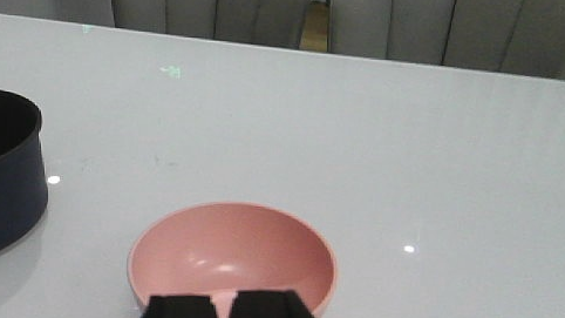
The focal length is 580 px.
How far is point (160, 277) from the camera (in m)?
0.383
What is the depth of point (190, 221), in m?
0.418
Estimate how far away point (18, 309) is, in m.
0.414
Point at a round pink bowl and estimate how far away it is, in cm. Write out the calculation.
Pixel: (217, 250)
Edge pixels: (129, 280), (331, 250)
Span in the image = sqrt((331 - 129)^2 + (280 - 250)^2) = 204 px
Real span ≈ 13.6 cm
Depth = focal length * real span / span in the image = 580 * 13.6 / 204 = 38.7 cm
